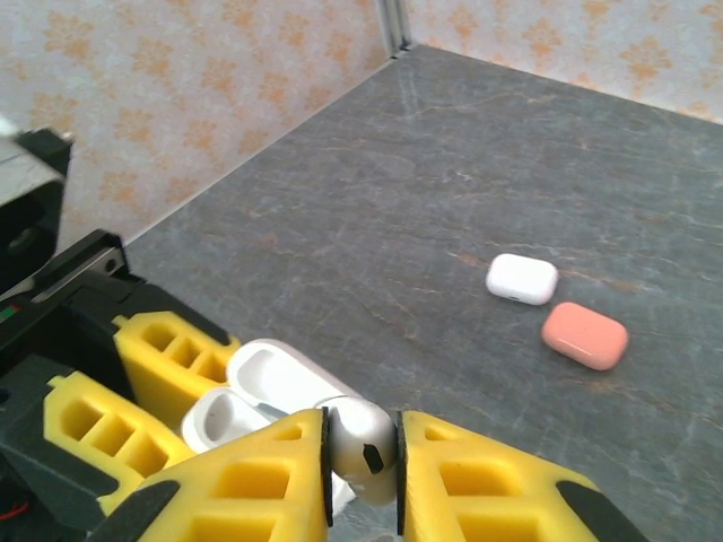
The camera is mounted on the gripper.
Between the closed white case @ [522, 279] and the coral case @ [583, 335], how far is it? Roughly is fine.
around 0.07 metres
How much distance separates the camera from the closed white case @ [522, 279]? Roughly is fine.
around 0.39 metres
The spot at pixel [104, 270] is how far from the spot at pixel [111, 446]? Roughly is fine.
around 0.08 metres
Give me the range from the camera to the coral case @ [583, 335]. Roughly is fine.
around 0.35 metres
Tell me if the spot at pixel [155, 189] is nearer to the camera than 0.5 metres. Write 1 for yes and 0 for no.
0
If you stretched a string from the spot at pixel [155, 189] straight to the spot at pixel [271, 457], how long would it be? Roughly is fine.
around 0.70 metres
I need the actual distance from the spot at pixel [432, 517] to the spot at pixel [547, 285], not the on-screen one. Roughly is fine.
around 0.36 metres
